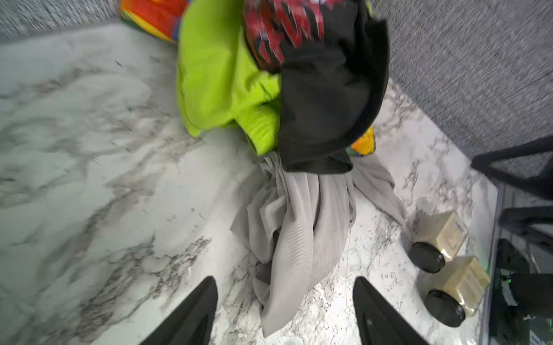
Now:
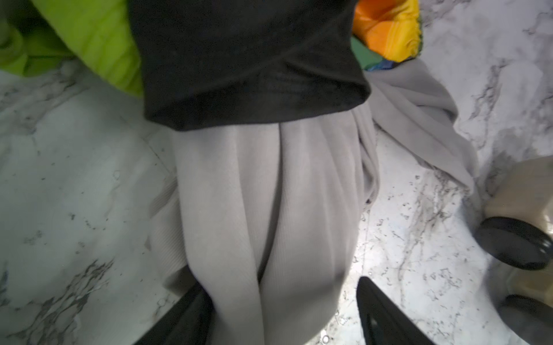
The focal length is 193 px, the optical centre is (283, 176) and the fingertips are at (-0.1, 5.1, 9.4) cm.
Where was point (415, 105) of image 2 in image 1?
[372, 177]
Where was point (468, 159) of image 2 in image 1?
[402, 210]
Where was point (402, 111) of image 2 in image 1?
[366, 179]
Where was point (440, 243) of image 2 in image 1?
[389, 256]
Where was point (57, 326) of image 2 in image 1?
[178, 272]
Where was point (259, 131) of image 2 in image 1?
[312, 176]
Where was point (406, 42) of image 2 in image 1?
[368, 146]
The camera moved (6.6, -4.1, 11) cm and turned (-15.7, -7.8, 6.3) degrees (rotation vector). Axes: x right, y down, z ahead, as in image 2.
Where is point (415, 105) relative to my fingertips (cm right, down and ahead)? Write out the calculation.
In image 1: (372, 177)
Lens distortion: small
Corrected for the turn = (372, 177) rotated by (15.7, 7.8, -6.3) degrees = (408, 108)
Disparity in x = 408 - 415 = -7 px, too small to triangulate
Depth by eye ≈ 17.6 cm
Right of the camera ≈ 12.0 cm
Down from the camera ≈ -6.1 cm
From the fingertips = (right, down, depth) - fingertips = (12.0, -6.1, 17.6) - (-0.1, 5.1, 9.4) = (12.1, -11.2, 8.2) cm
Between the fingers? no
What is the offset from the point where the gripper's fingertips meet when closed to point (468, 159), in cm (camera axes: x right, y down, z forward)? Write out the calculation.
In image 1: (402, 210)
Lens distortion: small
Corrected for the turn = (402, 210) rotated by (15.7, 7.8, -6.3) degrees = (442, 141)
Disparity in x = 442 - 468 = -26 px
Pixels from centre = 442 - 283 = 159 px
Depth = (focal length * move right - pixels from centre * move ahead) / disparity = (193 * 6.6 - 159 * 11) / (-26) = (1273.8 - 1749) / (-26) = -475.2 / (-26) = 18.3 cm
Right of the camera = (x - centre x) * depth / focal length = (468 - 283) * 18.3 / 193 = 17.5 cm
Down from the camera = (y - centre y) * depth / focal length = (159 - 176) * 18.3 / 193 = -1.6 cm
From the fingertips = (right, down, depth) - fingertips = (17.5, -1.6, 18.3) - (-0.1, 5.1, 9.4) = (17.6, -6.7, 8.9) cm
Between the fingers? no
